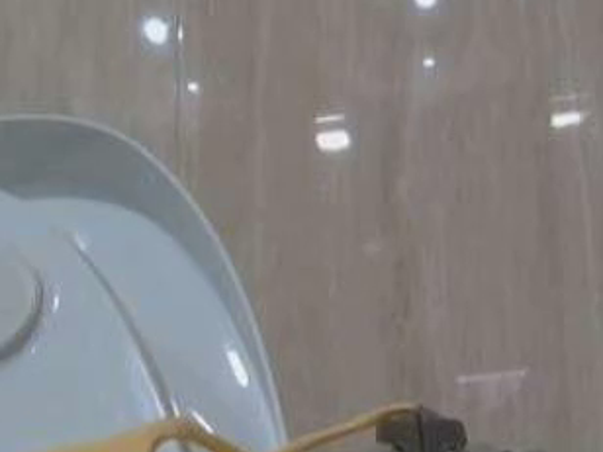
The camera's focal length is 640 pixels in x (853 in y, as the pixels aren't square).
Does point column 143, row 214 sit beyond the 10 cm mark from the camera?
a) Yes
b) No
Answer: a
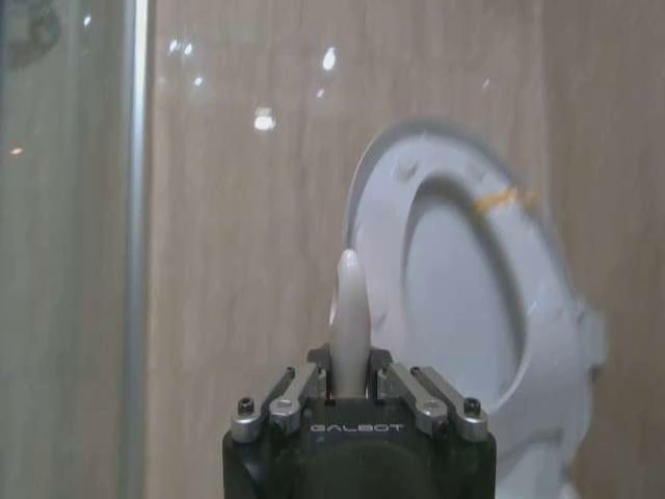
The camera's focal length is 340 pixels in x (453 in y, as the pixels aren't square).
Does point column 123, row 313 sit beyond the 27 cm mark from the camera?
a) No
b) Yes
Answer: b
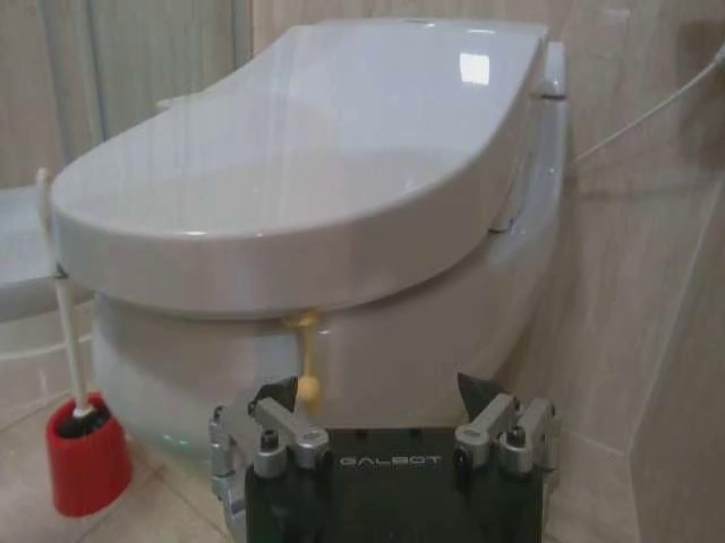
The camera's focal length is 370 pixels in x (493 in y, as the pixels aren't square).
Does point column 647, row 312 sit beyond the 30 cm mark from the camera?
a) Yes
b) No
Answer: a
